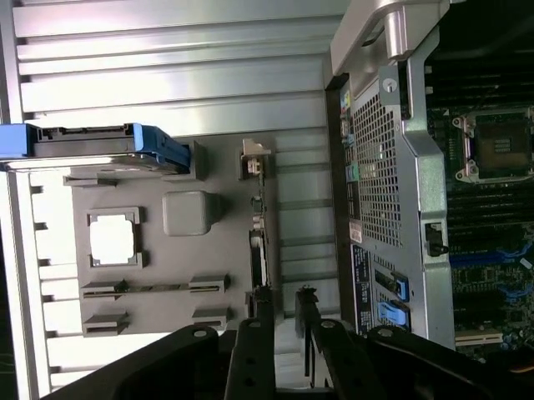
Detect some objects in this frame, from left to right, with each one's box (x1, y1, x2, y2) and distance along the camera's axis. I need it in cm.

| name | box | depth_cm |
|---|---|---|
| blue black hard drive | [0, 123, 191, 178] | 20.0 |
| silver computer case | [325, 0, 454, 348] | 27.9 |
| green computer motherboard | [426, 62, 534, 362] | 33.8 |

